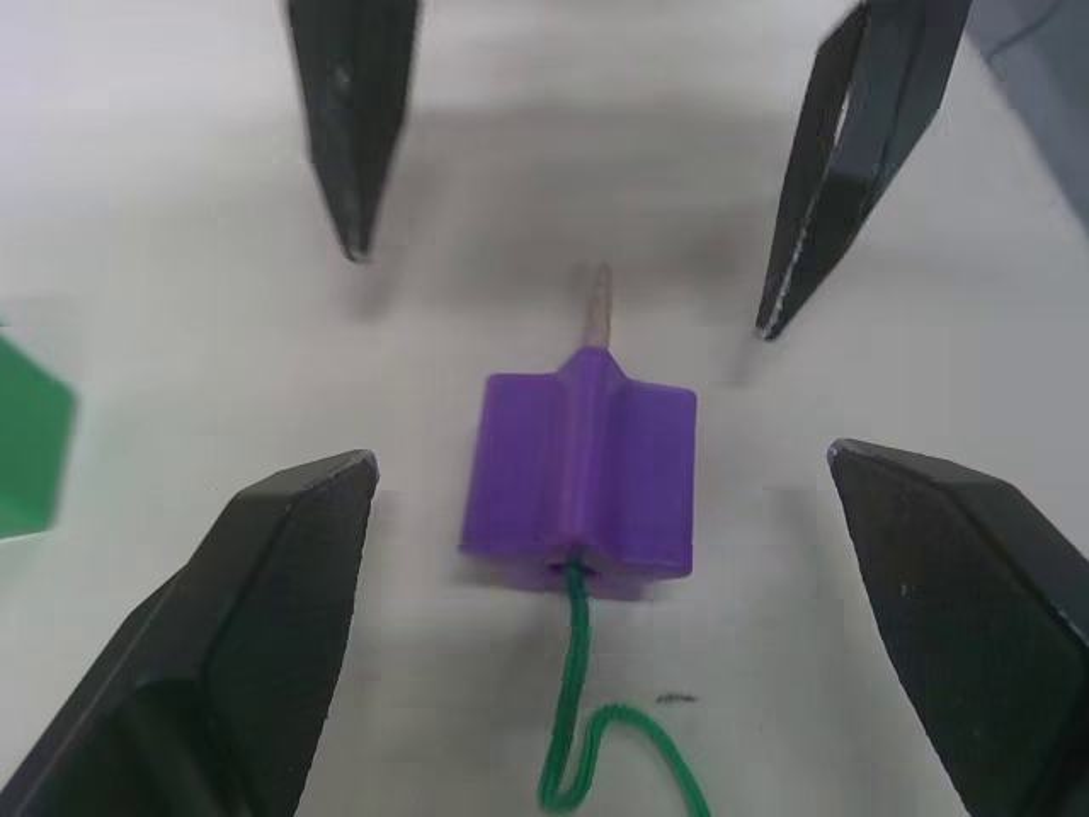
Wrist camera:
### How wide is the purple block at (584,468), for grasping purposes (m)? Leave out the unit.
0.031

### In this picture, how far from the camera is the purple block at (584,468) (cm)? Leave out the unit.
9.0

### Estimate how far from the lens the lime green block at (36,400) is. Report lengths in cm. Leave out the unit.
11.3

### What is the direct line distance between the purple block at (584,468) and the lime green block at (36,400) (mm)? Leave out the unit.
96

